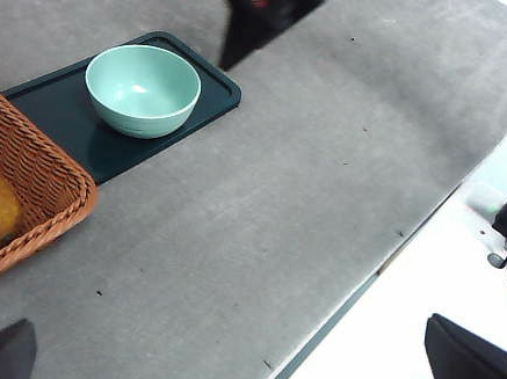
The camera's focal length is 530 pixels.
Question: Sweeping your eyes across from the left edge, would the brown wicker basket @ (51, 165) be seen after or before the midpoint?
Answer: before

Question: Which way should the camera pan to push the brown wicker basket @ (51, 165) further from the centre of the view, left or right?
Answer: right

